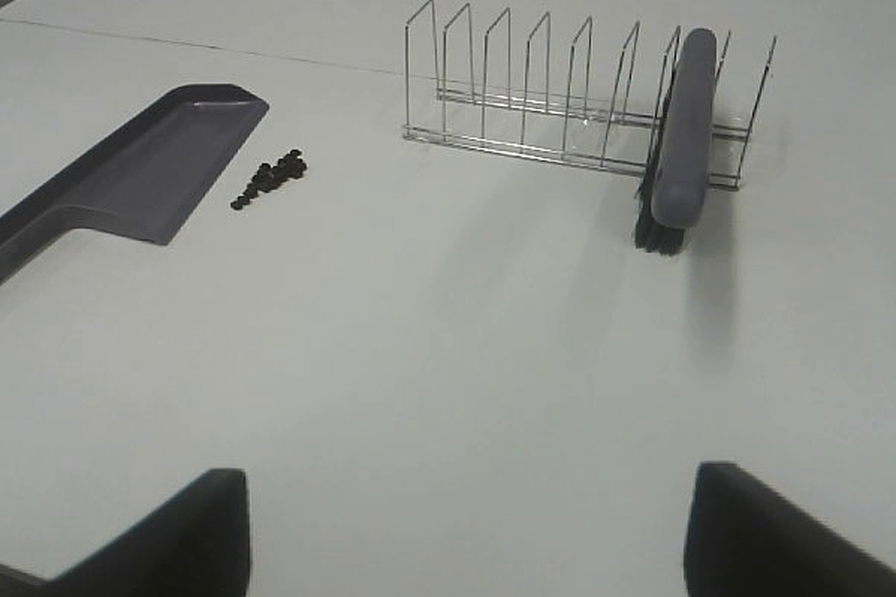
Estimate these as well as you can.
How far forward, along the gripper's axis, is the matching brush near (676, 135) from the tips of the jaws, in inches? 13.7 inches
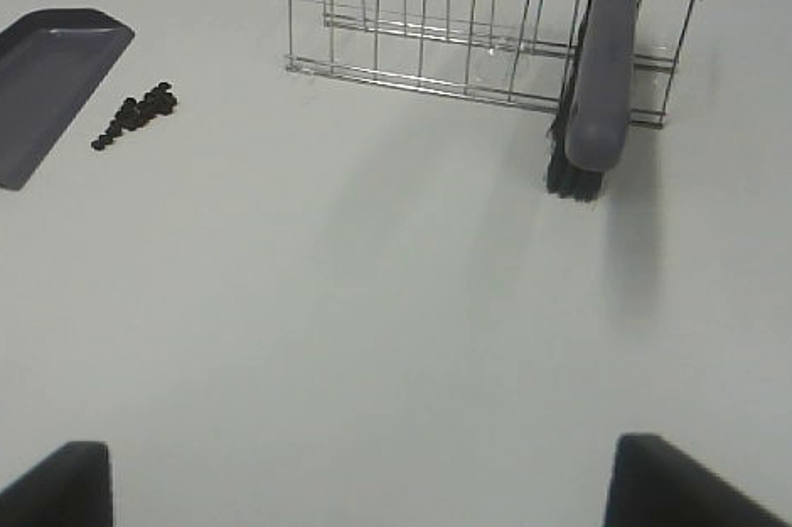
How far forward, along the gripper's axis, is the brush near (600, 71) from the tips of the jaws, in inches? 13.3 inches
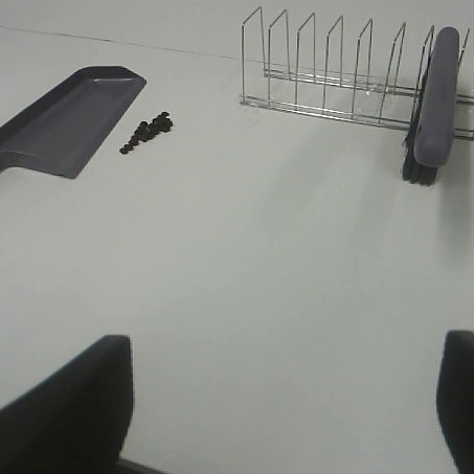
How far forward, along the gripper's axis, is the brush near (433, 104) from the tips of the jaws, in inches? 13.4 inches
